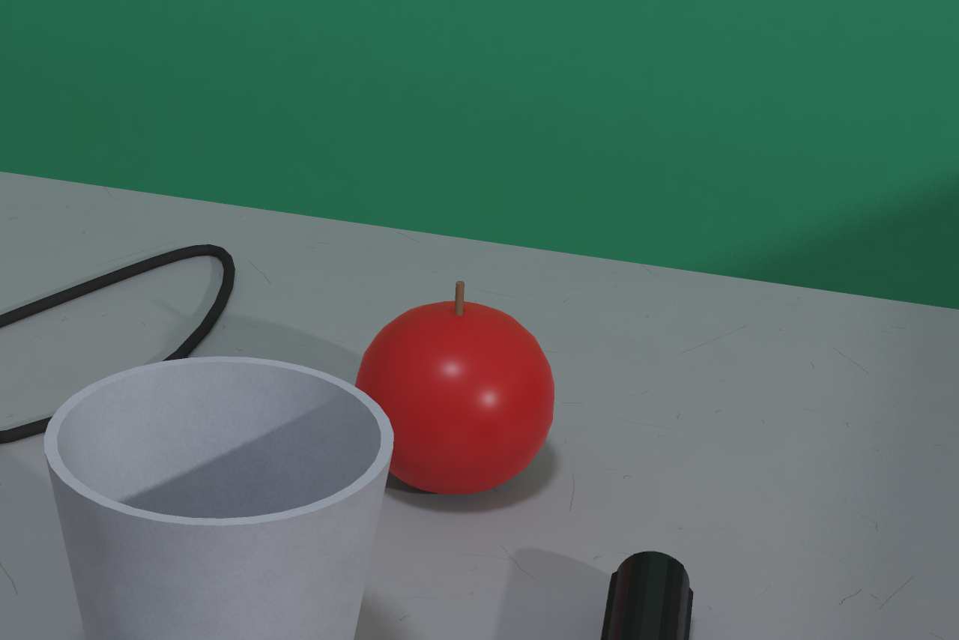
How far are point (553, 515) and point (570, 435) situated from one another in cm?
5.0

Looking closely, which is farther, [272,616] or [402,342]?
[402,342]

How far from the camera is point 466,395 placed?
0.632 m

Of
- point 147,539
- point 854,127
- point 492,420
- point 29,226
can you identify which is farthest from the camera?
point 854,127

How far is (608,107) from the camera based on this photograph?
910 millimetres

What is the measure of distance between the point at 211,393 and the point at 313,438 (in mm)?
28

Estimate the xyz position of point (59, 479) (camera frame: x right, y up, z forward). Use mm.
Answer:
(-95, -36, 501)

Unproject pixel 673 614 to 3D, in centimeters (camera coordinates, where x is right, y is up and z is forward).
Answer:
(5.0, -7.6, 57.5)

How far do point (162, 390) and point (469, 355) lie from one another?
0.113 meters

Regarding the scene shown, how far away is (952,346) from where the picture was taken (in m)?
0.771

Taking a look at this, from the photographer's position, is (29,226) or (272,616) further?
(29,226)

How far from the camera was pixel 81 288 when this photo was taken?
772 millimetres

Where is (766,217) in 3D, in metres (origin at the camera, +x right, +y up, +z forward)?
(0.118, 0.042, 0.913)

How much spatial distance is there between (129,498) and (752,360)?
0.890 feet

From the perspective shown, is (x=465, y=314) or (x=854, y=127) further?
(x=854, y=127)

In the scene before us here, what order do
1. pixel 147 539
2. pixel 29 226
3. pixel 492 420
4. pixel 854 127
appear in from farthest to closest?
pixel 854 127, pixel 29 226, pixel 492 420, pixel 147 539

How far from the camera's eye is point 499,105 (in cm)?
92.1

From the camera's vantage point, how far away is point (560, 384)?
73.2cm

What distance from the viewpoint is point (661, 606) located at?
577 mm

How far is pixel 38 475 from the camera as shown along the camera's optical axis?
66.3 centimetres

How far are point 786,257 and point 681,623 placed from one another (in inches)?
14.30

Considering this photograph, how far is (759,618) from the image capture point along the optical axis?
2.006ft

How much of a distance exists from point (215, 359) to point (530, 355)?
0.122 metres
